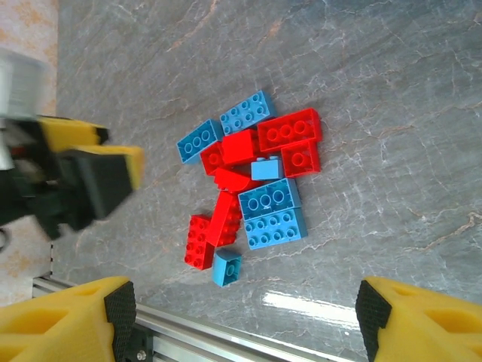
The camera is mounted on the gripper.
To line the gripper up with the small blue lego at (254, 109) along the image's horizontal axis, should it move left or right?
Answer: Right.
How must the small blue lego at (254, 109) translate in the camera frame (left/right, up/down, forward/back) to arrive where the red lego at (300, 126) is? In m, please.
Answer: 0.045 m to the right, 0.024 m down, 0.032 m back.
